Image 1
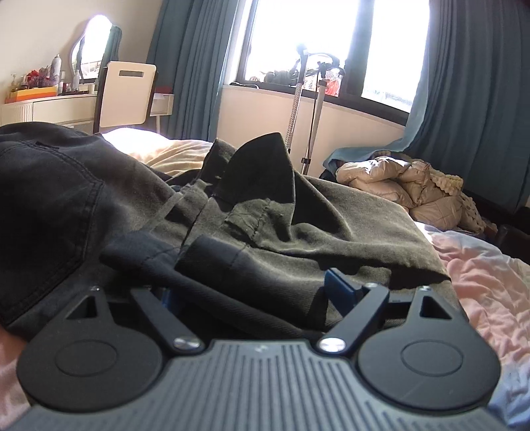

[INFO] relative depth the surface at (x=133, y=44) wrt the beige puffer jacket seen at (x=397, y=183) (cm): 36.8
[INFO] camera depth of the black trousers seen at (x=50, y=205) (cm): 14.0
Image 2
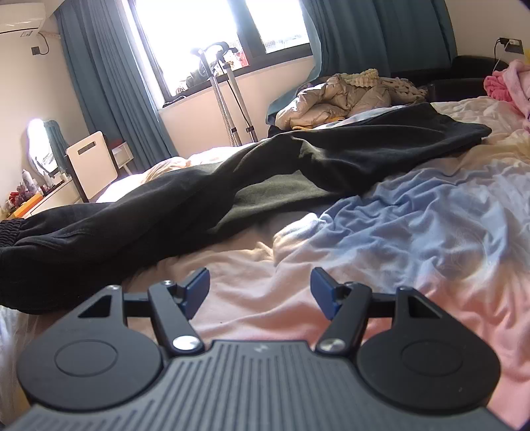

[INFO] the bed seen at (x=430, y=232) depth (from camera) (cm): 21.0
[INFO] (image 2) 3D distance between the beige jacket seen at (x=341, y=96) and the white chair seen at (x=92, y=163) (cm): 144.0
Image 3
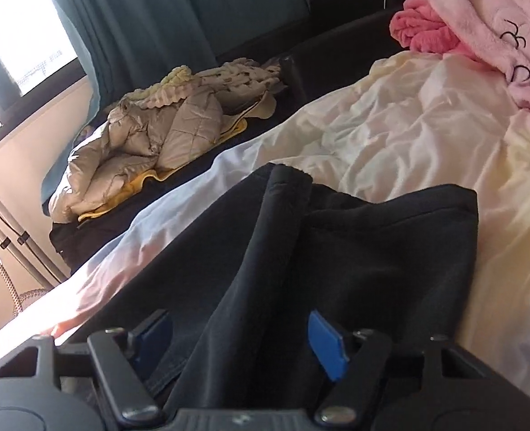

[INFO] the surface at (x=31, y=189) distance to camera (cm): 118.7
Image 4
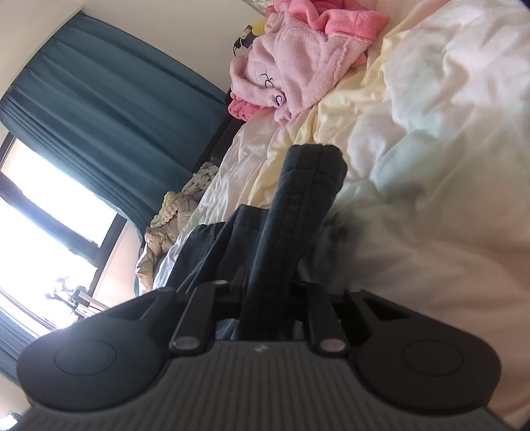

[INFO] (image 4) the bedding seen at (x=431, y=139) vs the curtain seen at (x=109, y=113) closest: bedding
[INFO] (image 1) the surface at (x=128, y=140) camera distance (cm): 42.8
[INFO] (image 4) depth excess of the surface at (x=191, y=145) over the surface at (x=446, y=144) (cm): 155.4
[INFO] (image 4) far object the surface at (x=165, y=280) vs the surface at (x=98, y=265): surface at (x=98, y=265)
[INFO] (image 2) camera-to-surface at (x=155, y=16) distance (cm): 140.9
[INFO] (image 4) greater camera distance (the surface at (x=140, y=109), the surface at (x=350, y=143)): surface at (x=140, y=109)
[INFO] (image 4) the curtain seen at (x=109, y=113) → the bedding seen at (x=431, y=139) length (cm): 183.6
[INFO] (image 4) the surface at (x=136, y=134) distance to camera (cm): 146.6
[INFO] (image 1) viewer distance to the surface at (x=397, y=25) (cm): 111.1
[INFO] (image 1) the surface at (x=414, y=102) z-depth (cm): 111.0
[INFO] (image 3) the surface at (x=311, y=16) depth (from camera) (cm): 146.5
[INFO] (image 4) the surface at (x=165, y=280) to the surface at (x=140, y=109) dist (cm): 146.8
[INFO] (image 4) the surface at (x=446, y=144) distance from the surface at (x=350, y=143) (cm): 10.9
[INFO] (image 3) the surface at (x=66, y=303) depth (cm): 30.9
